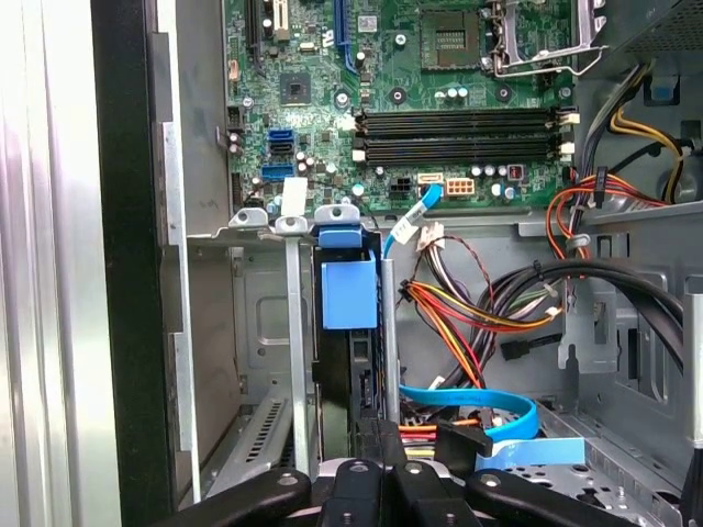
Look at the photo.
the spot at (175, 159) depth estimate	15.8 cm.
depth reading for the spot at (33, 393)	32.8 cm.
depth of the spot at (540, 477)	22.9 cm.
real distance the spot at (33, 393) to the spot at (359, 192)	29.1 cm.
